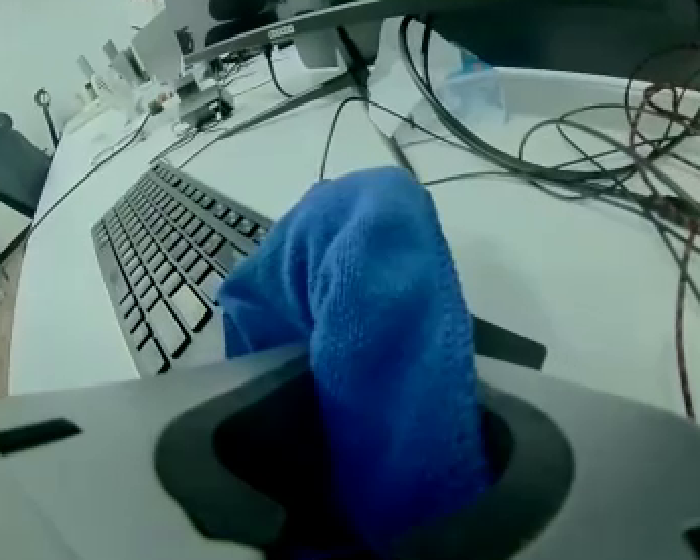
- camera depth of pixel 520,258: 6.1 inches.
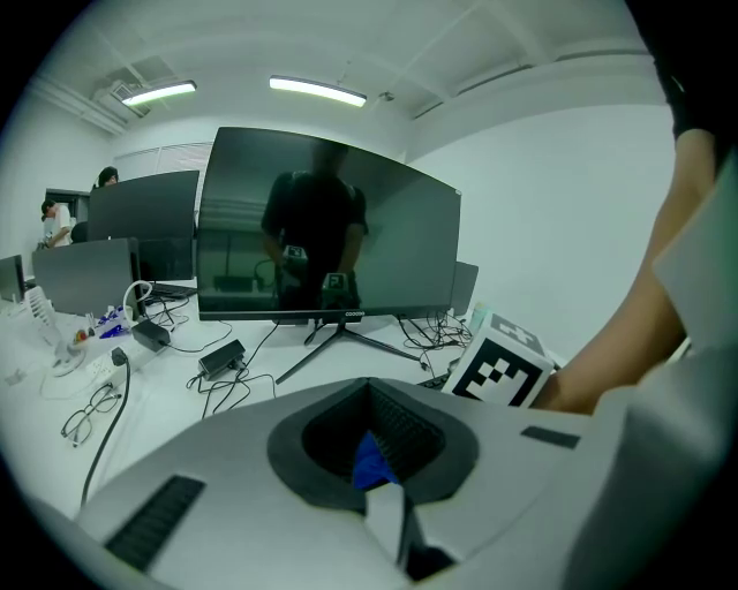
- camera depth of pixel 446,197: 16.7 inches.
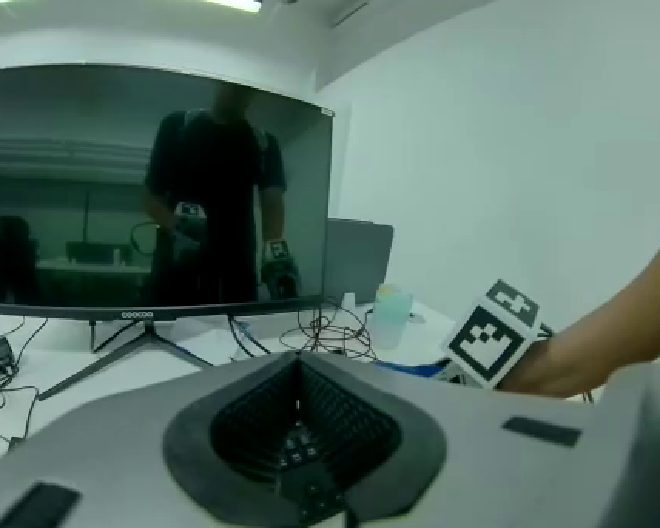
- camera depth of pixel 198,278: 12.0 inches.
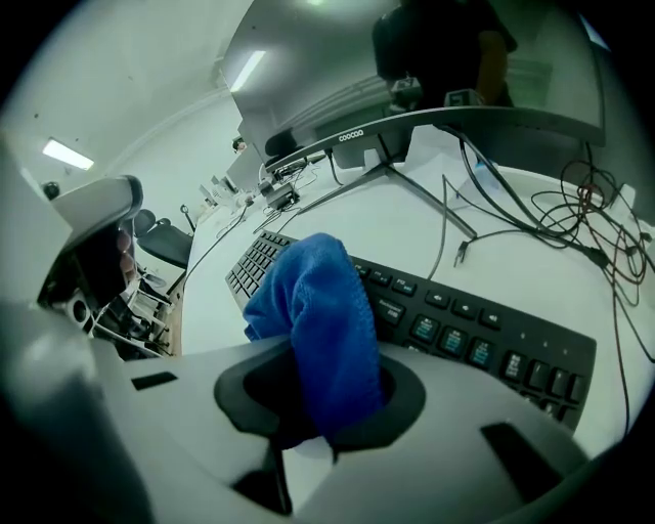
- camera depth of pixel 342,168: 16.5 inches.
